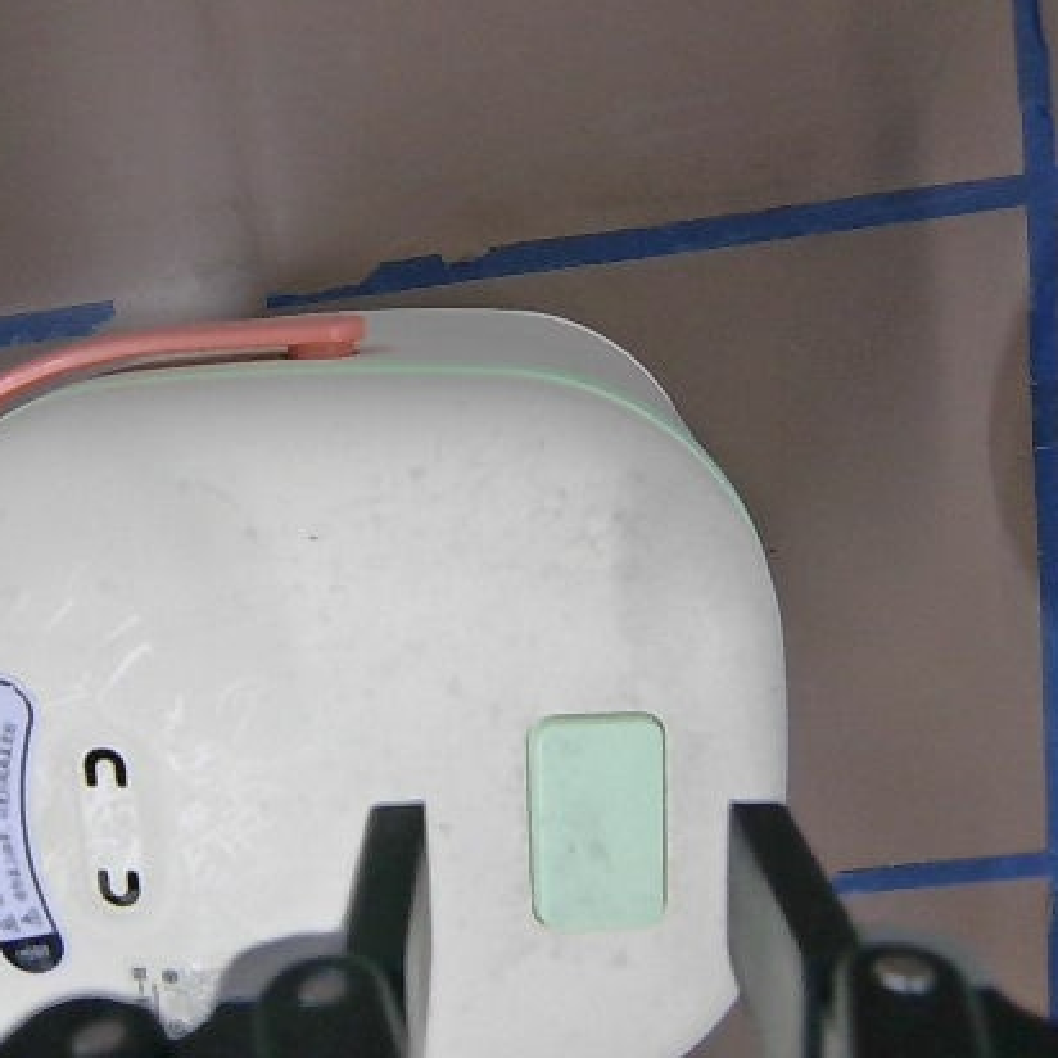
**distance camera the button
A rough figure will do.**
22 centimetres

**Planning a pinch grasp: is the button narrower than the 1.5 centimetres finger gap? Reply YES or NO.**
NO

